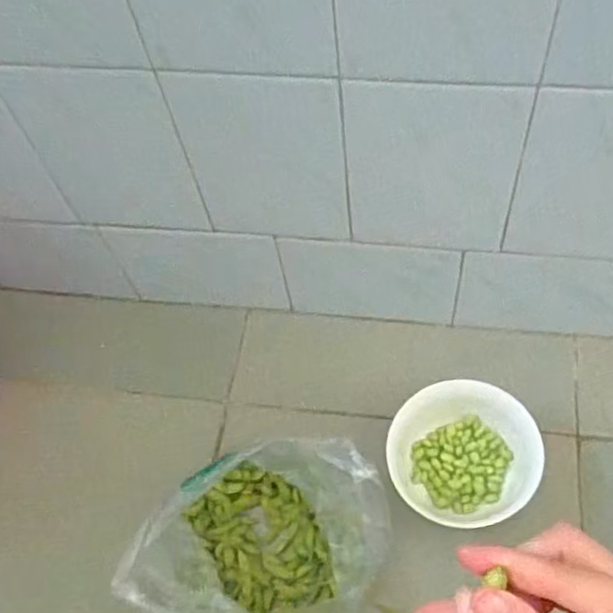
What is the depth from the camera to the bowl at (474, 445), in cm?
67.3
